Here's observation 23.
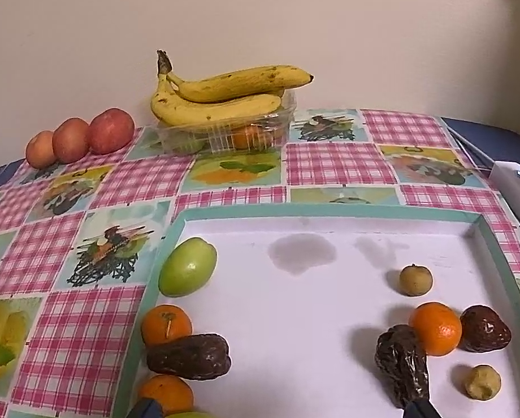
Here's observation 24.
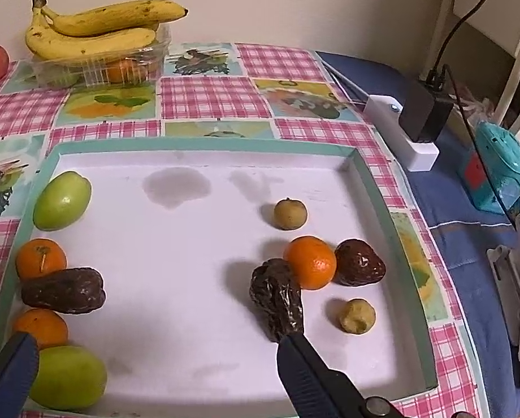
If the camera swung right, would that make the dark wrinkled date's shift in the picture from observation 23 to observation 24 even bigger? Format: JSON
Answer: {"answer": "yes"}
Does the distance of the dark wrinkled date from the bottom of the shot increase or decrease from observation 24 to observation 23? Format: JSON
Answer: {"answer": "decrease"}
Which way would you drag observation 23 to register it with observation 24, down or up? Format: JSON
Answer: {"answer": "up"}
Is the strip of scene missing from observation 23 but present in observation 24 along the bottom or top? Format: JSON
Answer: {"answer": "bottom"}
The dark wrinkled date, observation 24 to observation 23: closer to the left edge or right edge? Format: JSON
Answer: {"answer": "right edge"}
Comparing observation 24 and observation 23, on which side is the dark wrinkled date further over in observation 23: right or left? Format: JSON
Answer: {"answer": "right"}
